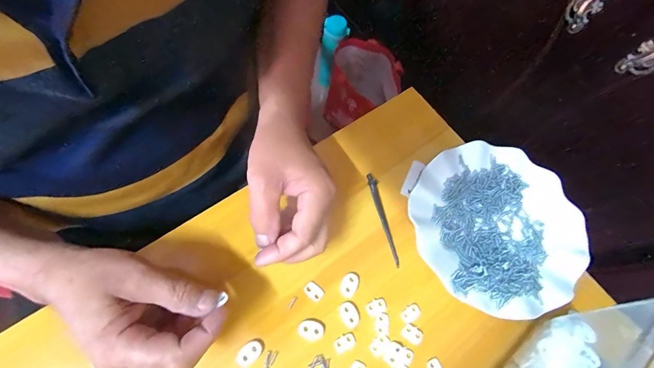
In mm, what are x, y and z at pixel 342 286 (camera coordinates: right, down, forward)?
(16, 102, 309)

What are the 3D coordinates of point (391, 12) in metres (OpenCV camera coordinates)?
(0.151, -0.403, 0.732)

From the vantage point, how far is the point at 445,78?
2.381ft

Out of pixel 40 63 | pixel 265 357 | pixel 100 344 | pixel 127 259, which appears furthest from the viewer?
pixel 265 357

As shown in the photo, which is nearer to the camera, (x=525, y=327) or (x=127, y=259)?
(x=127, y=259)

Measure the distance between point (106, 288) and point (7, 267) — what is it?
8.4 cm

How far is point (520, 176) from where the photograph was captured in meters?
0.362

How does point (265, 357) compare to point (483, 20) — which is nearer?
point (265, 357)

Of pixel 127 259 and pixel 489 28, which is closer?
pixel 127 259

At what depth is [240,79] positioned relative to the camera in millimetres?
319

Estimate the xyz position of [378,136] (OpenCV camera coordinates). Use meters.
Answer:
(0.064, -0.058, 0.384)

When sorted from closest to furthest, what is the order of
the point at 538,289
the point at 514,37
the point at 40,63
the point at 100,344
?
the point at 40,63 < the point at 100,344 < the point at 538,289 < the point at 514,37

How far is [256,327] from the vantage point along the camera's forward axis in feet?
0.942

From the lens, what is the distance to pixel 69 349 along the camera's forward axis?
1.204 feet

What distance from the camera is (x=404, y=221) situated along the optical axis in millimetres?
343

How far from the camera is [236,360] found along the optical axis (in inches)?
10.88

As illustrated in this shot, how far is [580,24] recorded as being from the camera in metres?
0.483

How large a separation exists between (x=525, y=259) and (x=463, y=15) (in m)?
0.522

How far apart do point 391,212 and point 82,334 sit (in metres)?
0.281

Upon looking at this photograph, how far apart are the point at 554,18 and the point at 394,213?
1.496 ft

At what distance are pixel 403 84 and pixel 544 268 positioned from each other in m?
0.583

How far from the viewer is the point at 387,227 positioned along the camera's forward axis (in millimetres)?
338

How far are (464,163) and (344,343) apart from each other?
23.4 cm
